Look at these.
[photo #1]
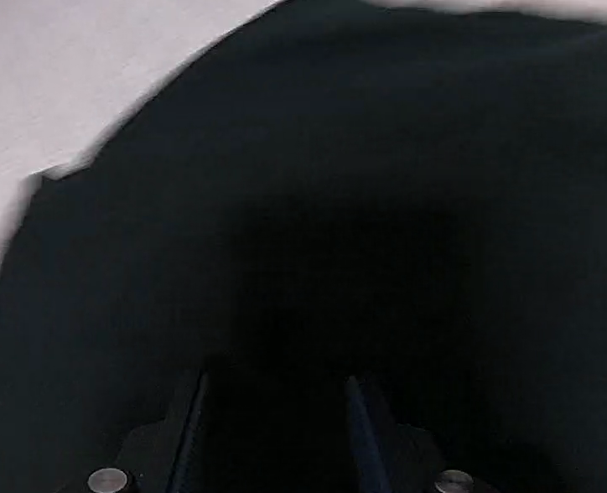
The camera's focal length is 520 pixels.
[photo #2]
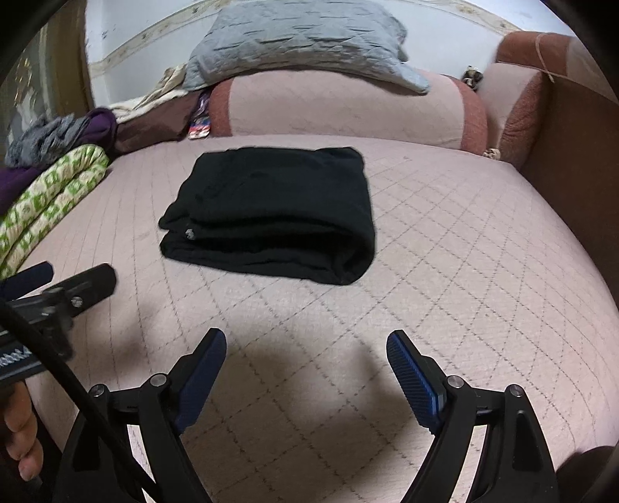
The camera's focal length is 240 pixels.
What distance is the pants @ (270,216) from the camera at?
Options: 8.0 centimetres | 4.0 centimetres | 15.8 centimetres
15.8 centimetres
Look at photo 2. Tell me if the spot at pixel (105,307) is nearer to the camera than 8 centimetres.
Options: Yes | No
No
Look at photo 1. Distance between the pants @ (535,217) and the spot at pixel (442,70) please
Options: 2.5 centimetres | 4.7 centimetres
4.7 centimetres
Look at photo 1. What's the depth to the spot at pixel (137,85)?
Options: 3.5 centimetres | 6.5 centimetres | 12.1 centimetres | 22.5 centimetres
22.5 centimetres
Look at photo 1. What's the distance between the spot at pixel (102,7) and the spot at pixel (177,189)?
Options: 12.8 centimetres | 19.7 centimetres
19.7 centimetres
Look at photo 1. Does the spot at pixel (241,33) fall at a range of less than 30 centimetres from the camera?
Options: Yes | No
Yes
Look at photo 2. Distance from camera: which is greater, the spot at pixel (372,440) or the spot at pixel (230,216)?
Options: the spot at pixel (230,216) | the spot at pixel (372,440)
the spot at pixel (230,216)
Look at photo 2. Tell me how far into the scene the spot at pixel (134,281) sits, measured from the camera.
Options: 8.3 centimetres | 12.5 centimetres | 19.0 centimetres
19.0 centimetres
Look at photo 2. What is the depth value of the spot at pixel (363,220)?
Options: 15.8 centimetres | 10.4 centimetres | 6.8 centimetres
15.8 centimetres
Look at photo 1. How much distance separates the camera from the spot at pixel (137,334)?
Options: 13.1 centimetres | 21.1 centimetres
13.1 centimetres
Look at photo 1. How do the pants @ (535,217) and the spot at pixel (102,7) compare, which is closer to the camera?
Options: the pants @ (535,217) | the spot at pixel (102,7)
the pants @ (535,217)
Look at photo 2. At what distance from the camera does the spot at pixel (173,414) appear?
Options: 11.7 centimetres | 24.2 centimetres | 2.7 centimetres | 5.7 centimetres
5.7 centimetres
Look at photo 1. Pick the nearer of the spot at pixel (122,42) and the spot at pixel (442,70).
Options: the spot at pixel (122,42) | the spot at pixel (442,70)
the spot at pixel (442,70)
